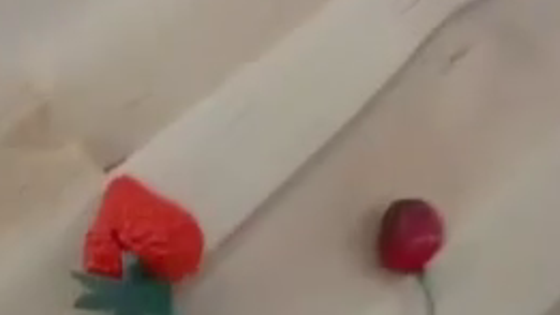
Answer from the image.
What's the depth to pixel (340, 228)? A rough figure will do. 23 centimetres.
Please tell me the depth of pixel (258, 262) as seen from the camera. A rough figure will do. 22 centimetres.
is pixel (144, 305) more distant from the lens than pixel (245, 9) No.
Which is nearest the camera out of pixel (434, 50) and pixel (43, 311)? Pixel (43, 311).
